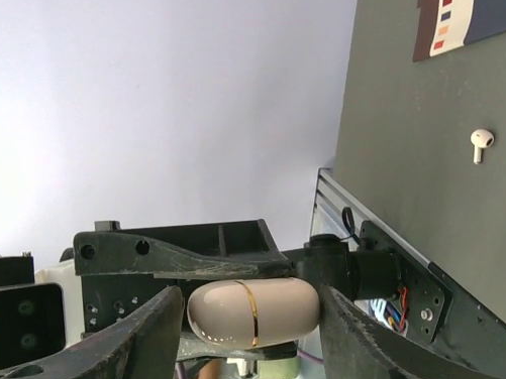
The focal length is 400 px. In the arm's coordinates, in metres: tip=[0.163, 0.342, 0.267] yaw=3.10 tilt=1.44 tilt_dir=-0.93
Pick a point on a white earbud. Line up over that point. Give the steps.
White earbud: pixel (481, 136)
Spot straight below the gripper: right of the picture
Error right in the picture ~ -0.154 m
Error up in the picture ~ 0.115 m
Picture right, in the arm's axes = (cos(yaw), sin(yaw)) = (cos(3.10), sin(3.10)) = (-0.999, 0.042)
Picture up, in the arm's axes = (-sin(yaw), cos(yaw)) = (-0.042, -0.999)
Move = error right * picture right + error up * picture up = -0.154 * (-0.999, 0.042) + 0.115 * (-0.042, -0.999) = (0.149, -0.121) m
Goal = tip + move = (0.163, 0.342) + (0.149, -0.121) = (0.312, 0.221) m
Length of the move = sqrt(0.149**2 + (-0.121)**2) = 0.192 m
Already lined up (within 0.02 m)? 0.192 >= 0.02, so no
